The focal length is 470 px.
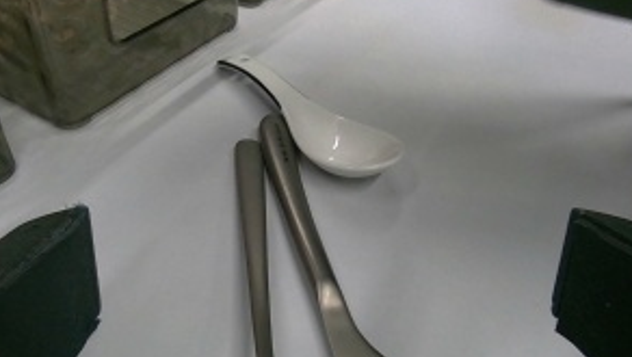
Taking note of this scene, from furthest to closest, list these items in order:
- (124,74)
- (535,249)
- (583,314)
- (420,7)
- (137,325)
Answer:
1. (420,7)
2. (124,74)
3. (535,249)
4. (137,325)
5. (583,314)

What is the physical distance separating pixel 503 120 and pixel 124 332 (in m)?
0.234

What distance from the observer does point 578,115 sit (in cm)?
30.0

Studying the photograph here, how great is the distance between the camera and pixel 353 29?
341mm

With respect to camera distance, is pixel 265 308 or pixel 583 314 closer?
pixel 583 314

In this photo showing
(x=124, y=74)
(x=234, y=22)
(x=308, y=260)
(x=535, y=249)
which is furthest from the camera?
(x=234, y=22)

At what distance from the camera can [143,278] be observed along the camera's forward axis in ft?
0.569

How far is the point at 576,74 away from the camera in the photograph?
338 mm

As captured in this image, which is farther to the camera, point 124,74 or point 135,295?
point 124,74

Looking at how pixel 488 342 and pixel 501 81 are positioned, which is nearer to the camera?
pixel 488 342

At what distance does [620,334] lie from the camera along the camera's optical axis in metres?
0.071

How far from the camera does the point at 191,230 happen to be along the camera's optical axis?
0.633 feet

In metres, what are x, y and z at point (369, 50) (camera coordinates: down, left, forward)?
(-0.086, -0.035, 0.322)

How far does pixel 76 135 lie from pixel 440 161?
0.184 metres

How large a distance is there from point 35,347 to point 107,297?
0.341 feet

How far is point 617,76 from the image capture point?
344 mm

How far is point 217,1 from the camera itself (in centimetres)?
28.8

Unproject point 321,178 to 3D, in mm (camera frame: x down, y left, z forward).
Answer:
(0, -2, 226)

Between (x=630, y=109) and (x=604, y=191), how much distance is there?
97mm

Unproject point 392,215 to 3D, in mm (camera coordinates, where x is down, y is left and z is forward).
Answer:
(17, -34, 216)

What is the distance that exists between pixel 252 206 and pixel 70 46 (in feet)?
0.356

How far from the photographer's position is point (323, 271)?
0.599 feet

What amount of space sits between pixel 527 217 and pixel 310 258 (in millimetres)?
111
